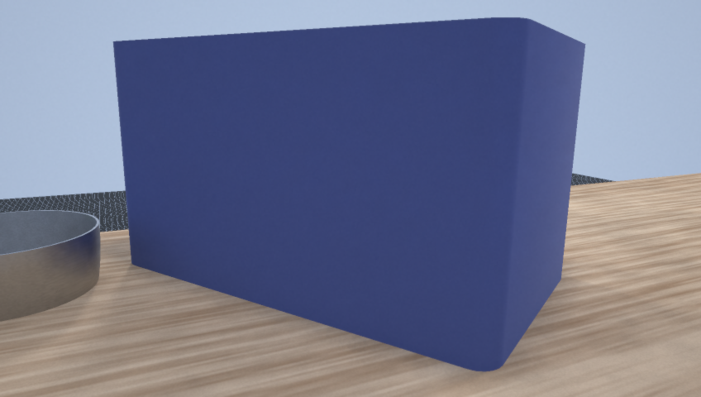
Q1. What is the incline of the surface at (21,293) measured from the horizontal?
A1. 83 degrees

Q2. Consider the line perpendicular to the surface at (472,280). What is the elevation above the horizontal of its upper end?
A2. 0 degrees

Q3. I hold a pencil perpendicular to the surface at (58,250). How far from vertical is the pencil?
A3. 89 degrees

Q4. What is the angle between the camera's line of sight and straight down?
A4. 78 degrees

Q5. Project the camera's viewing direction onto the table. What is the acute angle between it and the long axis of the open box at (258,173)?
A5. 57 degrees

